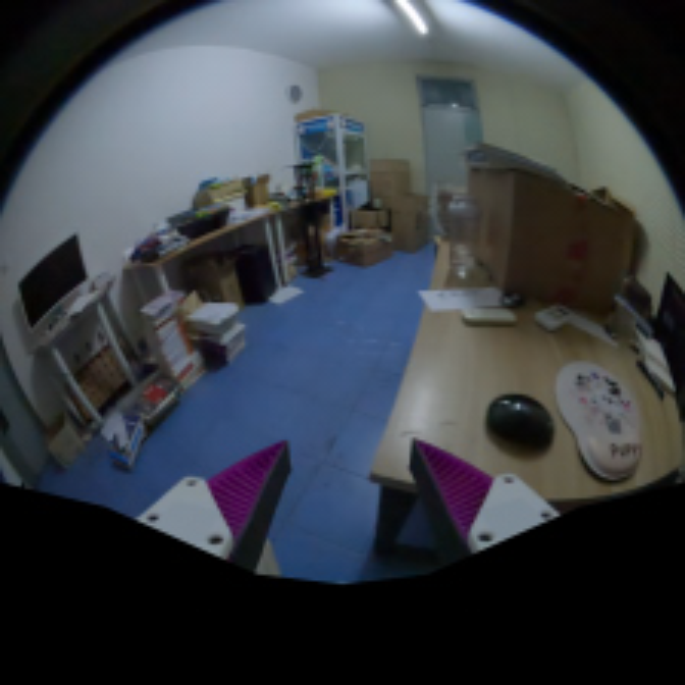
* **the wooden desk at pixel x=460, y=368 or the black mouse at pixel x=521, y=420 farther away:** The wooden desk
* **the point at x=448, y=249 or the point at x=267, y=472 farther away:** The point at x=448, y=249
* **the point at x=295, y=493 or the point at x=221, y=288 farther away:** The point at x=221, y=288
